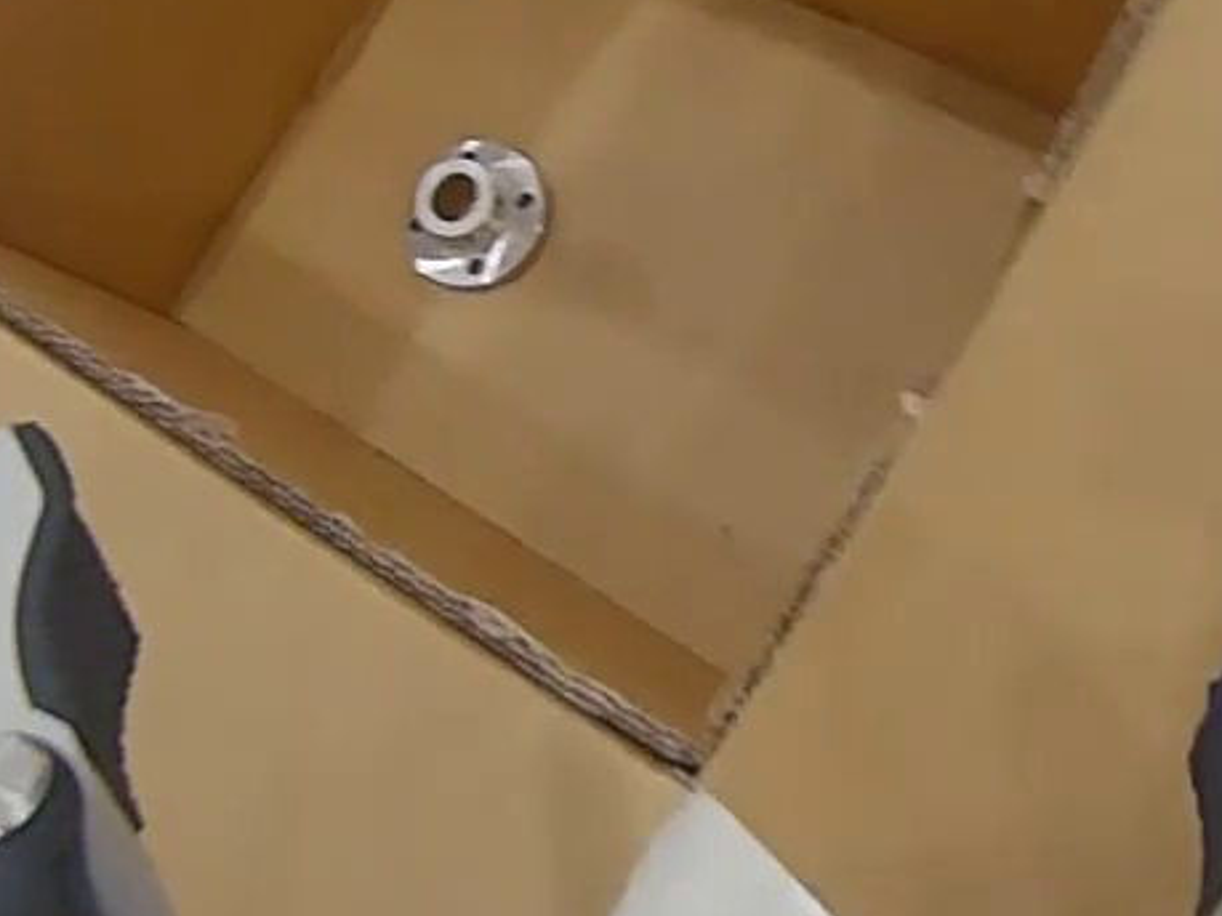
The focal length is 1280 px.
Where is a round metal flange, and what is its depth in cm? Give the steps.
Location: (475, 209)
Opposite edges: (479, 139), (479, 288)
Apparent size = 288 - 139 = 149 px
Real size ≈ 5.3 cm
Distance from the camera = focal length · real size / apparent size = 1280 · 5.3 / 149 = 45.5 cm
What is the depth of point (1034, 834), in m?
0.208
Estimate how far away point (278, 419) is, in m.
0.393
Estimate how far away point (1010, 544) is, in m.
0.239
